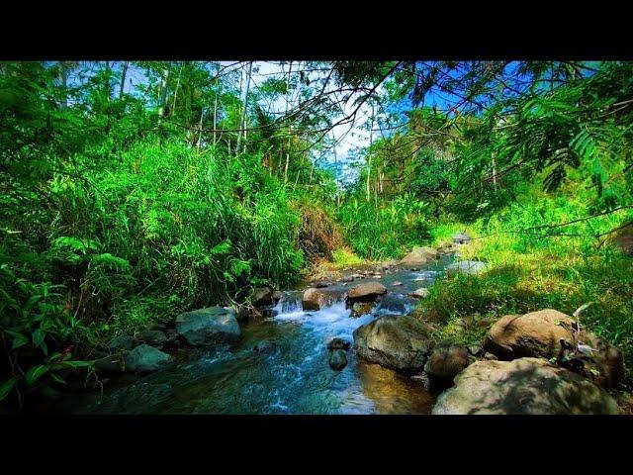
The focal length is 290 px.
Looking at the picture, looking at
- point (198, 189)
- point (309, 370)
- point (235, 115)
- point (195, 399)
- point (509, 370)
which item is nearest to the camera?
point (509, 370)

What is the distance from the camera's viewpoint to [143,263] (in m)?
4.46

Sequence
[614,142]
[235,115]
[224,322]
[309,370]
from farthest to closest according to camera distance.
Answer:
[235,115]
[224,322]
[309,370]
[614,142]

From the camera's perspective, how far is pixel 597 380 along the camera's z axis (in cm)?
212

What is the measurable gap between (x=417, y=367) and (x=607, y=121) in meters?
2.59

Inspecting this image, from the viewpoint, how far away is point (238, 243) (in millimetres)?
5848

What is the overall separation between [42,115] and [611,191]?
9.58ft

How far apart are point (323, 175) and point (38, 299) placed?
11058 millimetres

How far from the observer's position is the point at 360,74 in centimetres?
178

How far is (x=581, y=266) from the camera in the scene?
12.1ft

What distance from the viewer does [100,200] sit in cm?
402

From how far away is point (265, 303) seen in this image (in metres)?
5.84

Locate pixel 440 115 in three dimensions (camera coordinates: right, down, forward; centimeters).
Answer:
(90, -89, 213)

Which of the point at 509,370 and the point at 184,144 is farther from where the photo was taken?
the point at 184,144

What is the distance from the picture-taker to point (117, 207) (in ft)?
14.0

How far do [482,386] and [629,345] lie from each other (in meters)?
1.32

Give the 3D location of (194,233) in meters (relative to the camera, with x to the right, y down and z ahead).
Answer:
(-2.07, -0.08, 4.97)

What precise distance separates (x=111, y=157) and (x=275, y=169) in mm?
7852

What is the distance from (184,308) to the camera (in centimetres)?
472

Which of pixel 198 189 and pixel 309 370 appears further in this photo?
pixel 198 189

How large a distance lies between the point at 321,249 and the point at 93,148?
6.44 metres

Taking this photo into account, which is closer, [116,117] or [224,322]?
[116,117]

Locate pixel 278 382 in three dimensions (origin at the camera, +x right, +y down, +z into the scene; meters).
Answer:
(-0.43, 1.63, 3.30)
